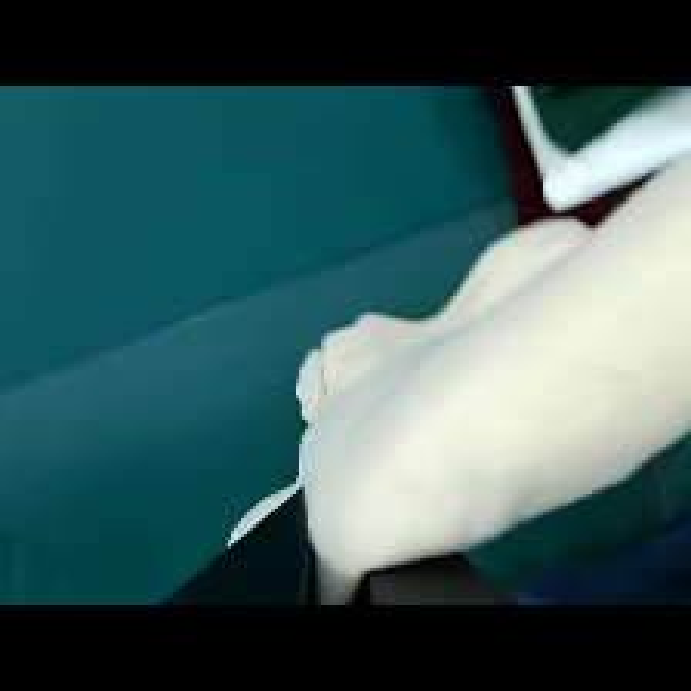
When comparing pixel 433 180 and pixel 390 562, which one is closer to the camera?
pixel 390 562

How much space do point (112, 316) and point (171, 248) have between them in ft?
0.221

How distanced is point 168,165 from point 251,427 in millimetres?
207

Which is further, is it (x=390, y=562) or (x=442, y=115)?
(x=442, y=115)

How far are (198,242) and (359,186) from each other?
12.4 cm

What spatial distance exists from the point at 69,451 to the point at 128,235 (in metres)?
0.165

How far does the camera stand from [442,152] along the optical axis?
483 millimetres

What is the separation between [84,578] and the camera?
0.466m

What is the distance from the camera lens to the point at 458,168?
475mm

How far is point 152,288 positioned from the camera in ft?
1.726

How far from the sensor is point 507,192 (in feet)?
1.484

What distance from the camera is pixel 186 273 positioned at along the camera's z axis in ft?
1.711

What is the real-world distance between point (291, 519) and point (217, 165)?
43.3 cm

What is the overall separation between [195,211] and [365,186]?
5.00 inches

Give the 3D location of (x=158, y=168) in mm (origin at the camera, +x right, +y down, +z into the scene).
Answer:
(-103, -158, 519)

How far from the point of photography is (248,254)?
20.07 inches

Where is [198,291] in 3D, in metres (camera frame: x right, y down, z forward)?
(-0.073, -0.067, 0.514)

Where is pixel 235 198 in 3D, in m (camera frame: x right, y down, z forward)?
(-0.047, -0.137, 0.522)

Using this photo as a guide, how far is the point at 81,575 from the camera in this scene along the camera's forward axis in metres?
0.468

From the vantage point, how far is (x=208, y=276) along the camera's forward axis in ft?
1.689

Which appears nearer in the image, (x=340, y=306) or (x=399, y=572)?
(x=399, y=572)
